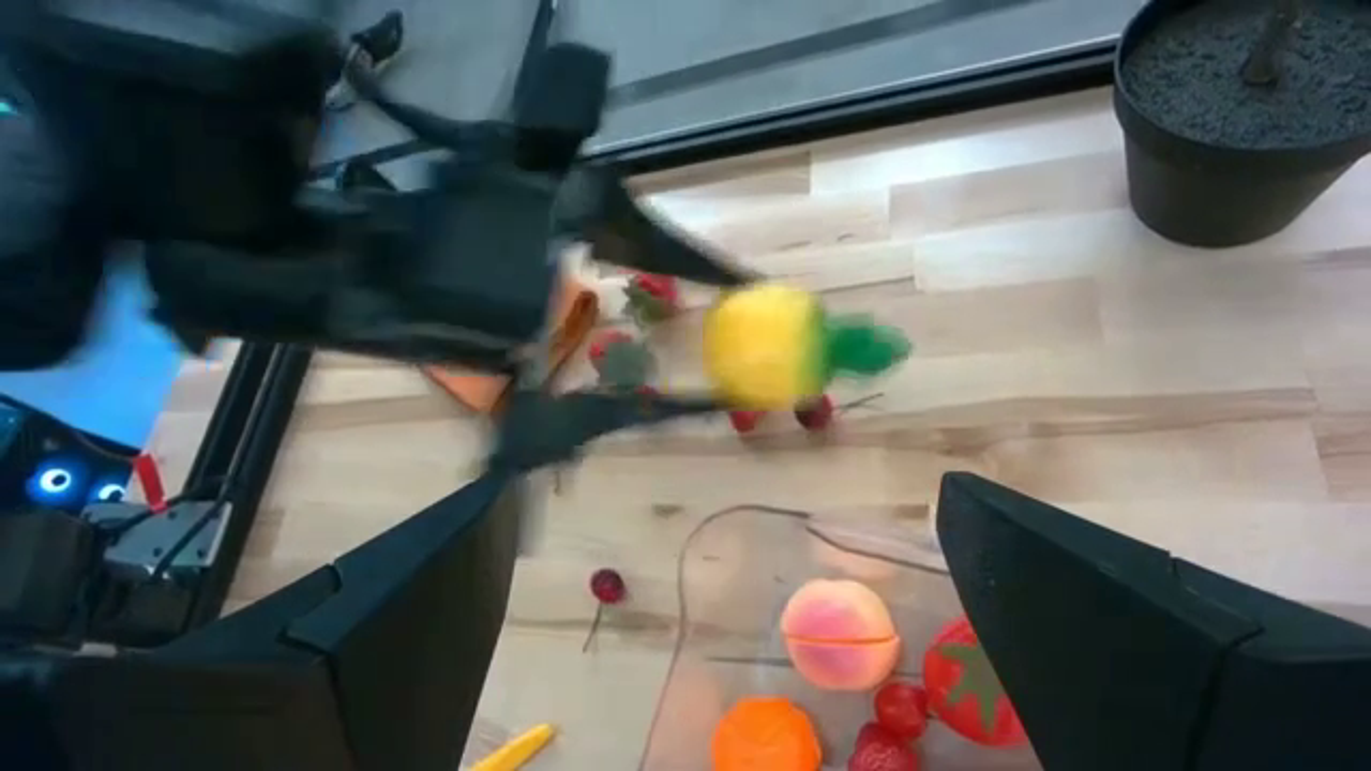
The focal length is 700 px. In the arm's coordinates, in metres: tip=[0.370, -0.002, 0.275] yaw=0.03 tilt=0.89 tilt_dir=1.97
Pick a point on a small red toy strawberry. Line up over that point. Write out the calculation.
Small red toy strawberry: at (654, 296)
Spot straight below the gripper: (928, 643)
Gap right in the image ≈ -0.148 m
Gap up in the image ≈ 0.230 m
Image right, in the arm's axes = (cos(yaw), sin(yaw)) = (cos(0.03), sin(0.03)) = (1.000, 0.030)
Image up, in the arm's axes = (-sin(yaw), cos(yaw)) = (-0.030, 1.000)
Move = gap right * image right + gap up * image up = -0.148 * (1.000, 0.030) + 0.230 * (-0.030, 1.000) = (-0.155, 0.226) m
Goal = tip + move = (0.370, -0.002) + (-0.155, 0.226) = (0.215, 0.224) m
Distance to move = sqrt((-0.155)^2 + 0.226^2) = 0.274 m
Lined up before the move (within 0.02 m)? 0.274 >= 0.02, so no
